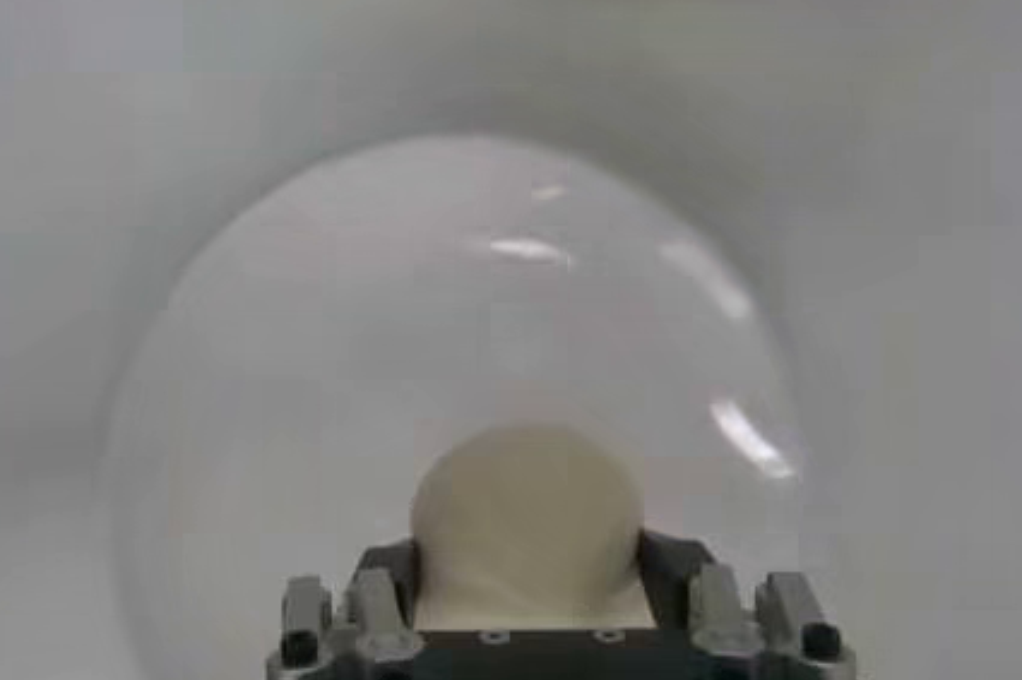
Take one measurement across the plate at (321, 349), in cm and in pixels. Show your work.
Real size ≈ 29.3 cm
Edges: (114, 535), (743, 295)
Apparent size = √((743 - 114)² + (535 - 295)²) = 673 px
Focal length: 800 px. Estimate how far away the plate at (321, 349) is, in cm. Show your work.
Distance from the camera = focal length × real size / apparent size = 800 × 29.3 / 673 = 34.8 cm
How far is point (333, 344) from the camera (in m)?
0.344
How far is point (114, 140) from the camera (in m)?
0.327
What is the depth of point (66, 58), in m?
0.322
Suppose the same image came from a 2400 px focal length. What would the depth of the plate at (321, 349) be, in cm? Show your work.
Distance from the camera = focal length × real size / apparent size = 2400 × 29.3 / 673 = 104.5 cm
